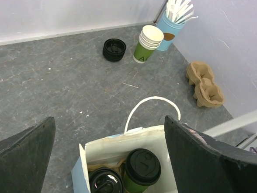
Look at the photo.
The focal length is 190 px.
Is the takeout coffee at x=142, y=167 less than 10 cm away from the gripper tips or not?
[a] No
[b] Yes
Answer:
[a] No
